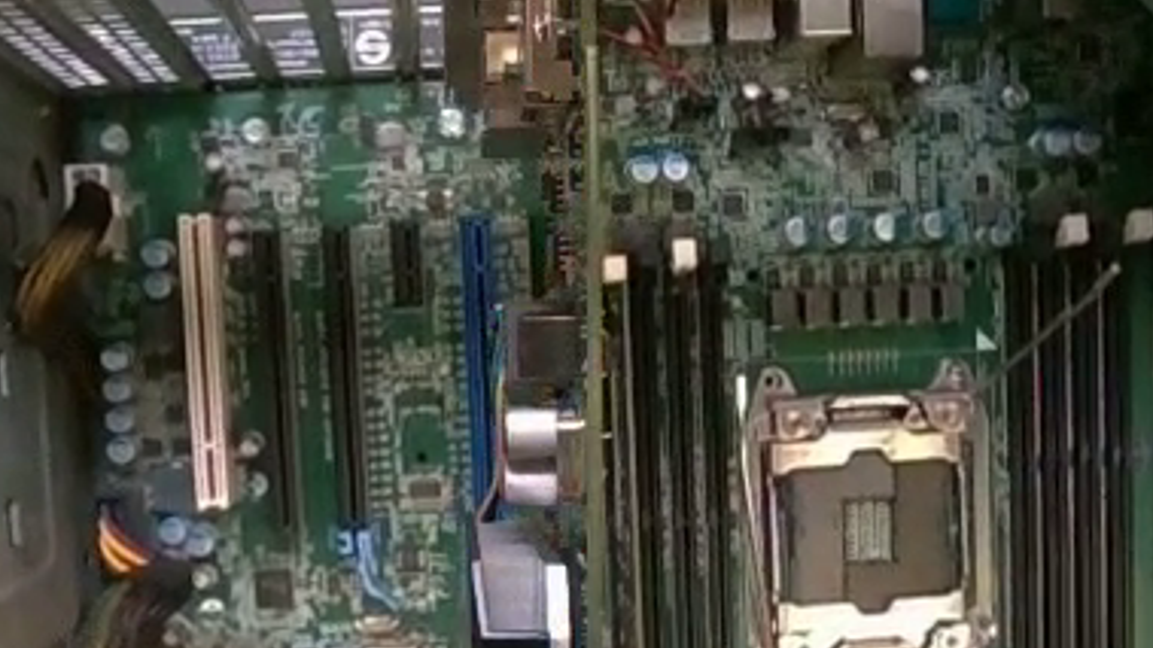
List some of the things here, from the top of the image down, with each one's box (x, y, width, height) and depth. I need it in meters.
1. black RAM slot: [386, 219, 40, 88], 0.352 m
2. black RAM slot: [322, 228, 46, 301], 0.354 m
3. black RAM slot: [249, 231, 52, 304], 0.357 m

